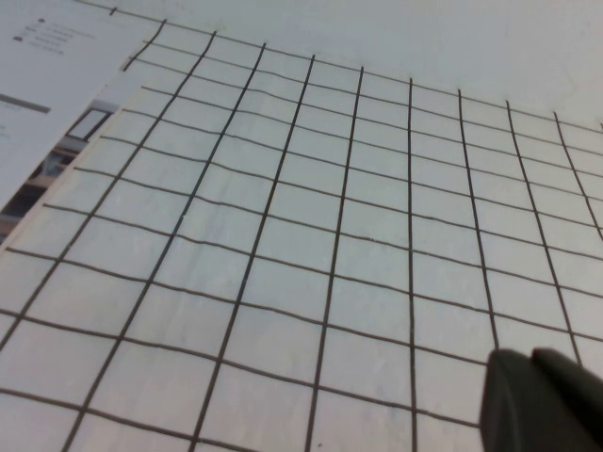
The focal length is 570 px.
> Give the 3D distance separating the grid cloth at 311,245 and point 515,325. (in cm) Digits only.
13.0
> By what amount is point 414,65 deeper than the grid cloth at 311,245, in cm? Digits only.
19.6
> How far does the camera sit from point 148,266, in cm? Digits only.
31.4
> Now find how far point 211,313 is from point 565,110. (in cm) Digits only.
43.1
